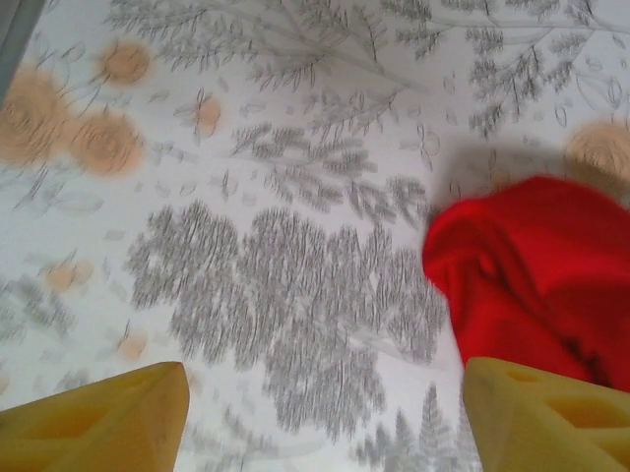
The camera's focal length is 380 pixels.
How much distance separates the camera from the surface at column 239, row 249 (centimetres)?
18.4 centimetres.
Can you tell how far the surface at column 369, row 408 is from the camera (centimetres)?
18.9 centimetres.
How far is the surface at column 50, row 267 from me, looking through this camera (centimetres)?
18.3 centimetres.
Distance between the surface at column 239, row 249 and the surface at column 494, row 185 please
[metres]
0.128 metres.
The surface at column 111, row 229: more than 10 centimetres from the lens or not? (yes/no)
Yes.
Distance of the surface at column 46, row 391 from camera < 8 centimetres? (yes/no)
No.
